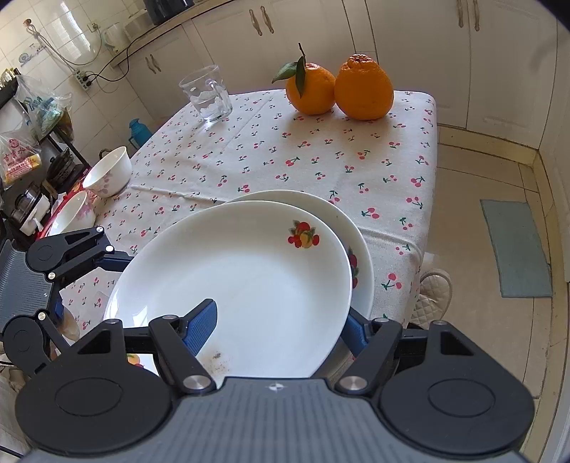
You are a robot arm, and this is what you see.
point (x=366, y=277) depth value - 15.2 cm
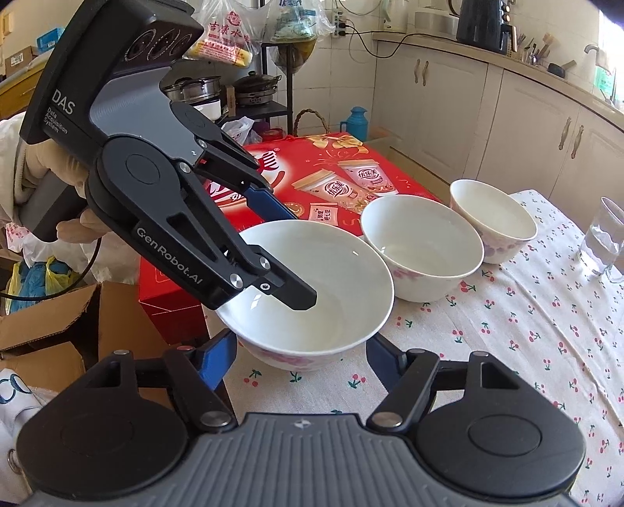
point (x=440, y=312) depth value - 23.3 cm
